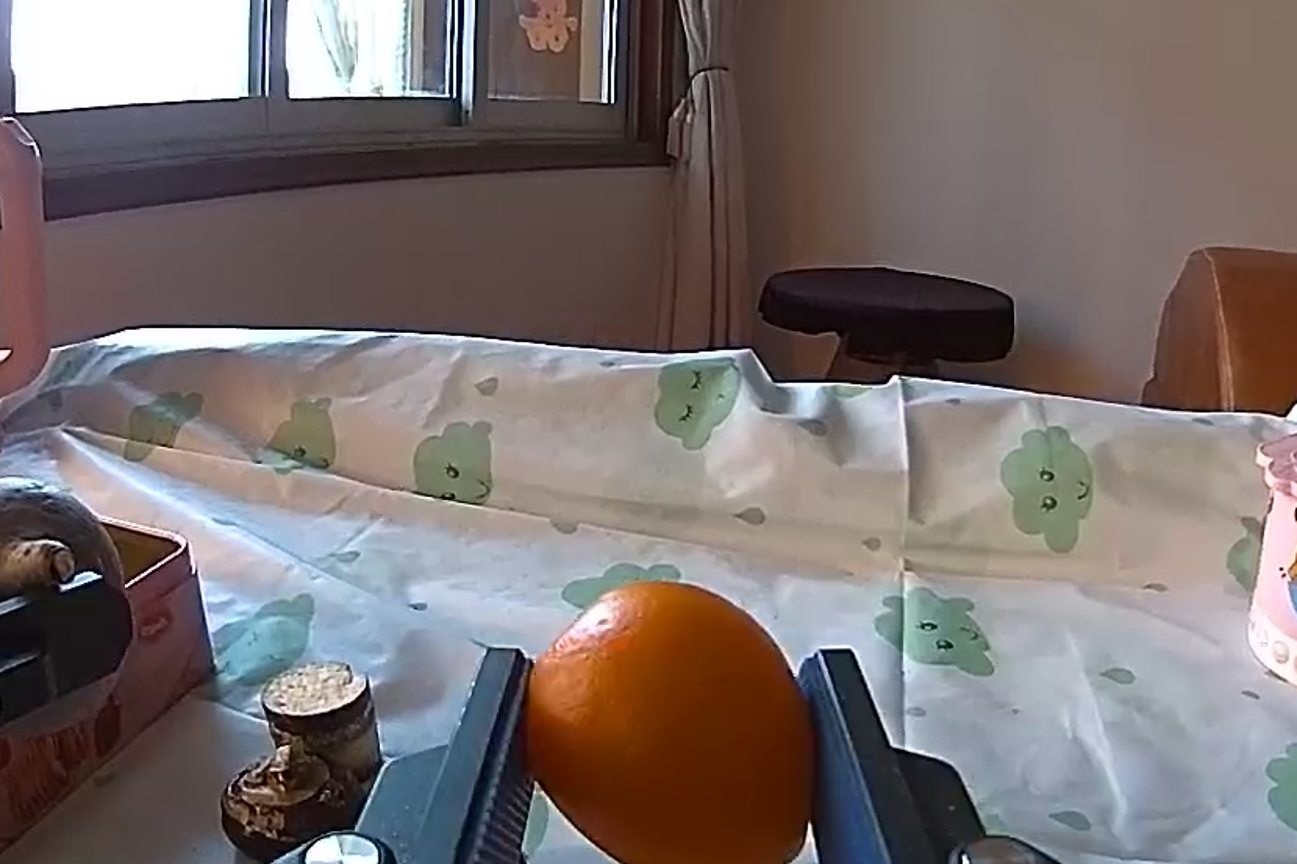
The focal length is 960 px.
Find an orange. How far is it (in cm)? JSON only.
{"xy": [669, 735], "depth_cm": 10.1}
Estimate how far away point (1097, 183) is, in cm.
219.7
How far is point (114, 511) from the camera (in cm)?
41.6
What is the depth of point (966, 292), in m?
2.149
